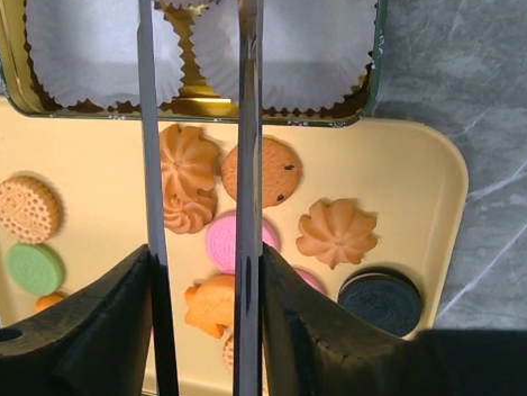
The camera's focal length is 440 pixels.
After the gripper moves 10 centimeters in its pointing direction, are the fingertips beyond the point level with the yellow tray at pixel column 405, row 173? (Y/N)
Y
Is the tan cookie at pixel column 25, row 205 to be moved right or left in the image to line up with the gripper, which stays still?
right
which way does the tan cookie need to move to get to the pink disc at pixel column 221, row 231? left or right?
right
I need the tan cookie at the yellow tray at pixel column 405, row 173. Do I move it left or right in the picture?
right
